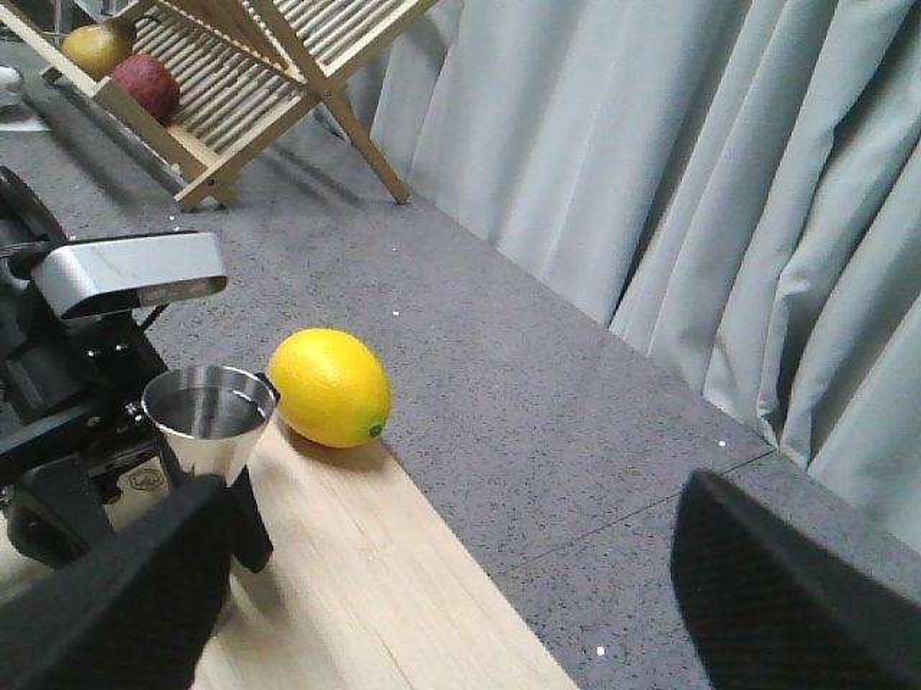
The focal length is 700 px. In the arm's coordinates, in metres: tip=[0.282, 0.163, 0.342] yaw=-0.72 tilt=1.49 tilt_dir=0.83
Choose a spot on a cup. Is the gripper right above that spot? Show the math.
Cup: pixel (209, 413)
Going straight down, the gripper lands: below the picture
Error right in the picture ~ -0.079 m
Error up in the picture ~ 0.139 m
Picture right, in the arm's axes = (cos(yaw), sin(yaw)) = (cos(-0.72), sin(-0.72)) = (0.752, -0.659)
Picture up, in the arm's axes = (-sin(yaw), cos(yaw)) = (0.659, 0.752)
Move = error right * picture right + error up * picture up = -0.079 * (0.752, -0.659) + 0.139 * (0.659, 0.752) = (0.032, 0.157) m
New position = tip + move = (0.282, 0.163) + (0.032, 0.157) = (0.314, 0.320) m
Distance to move = sqrt(0.032**2 + 0.157**2) = 0.160 m
Lined up (within 0.02 m)? 0.160 >= 0.02, so no
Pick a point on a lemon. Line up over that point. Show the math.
Lemon: pixel (327, 374)
Going straight down, the gripper lands: below the picture
Error right in the picture ~ -0.048 m
Error up in the picture ~ 0.261 m
Picture right, in the arm's axes = (cos(yaw), sin(yaw)) = (cos(-0.72), sin(-0.72)) = (0.752, -0.659)
Picture up, in the arm's axes = (-sin(yaw), cos(yaw)) = (0.659, 0.752)
Move = error right * picture right + error up * picture up = -0.048 * (0.752, -0.659) + 0.261 * (0.659, 0.752) = (0.136, 0.228) m
New position = tip + move = (0.282, 0.163) + (0.136, 0.228) = (0.418, 0.391) m
Distance to move = sqrt(0.136**2 + 0.228**2) = 0.265 m
Lined up already (within 0.02 m)? 0.265 >= 0.02, so no
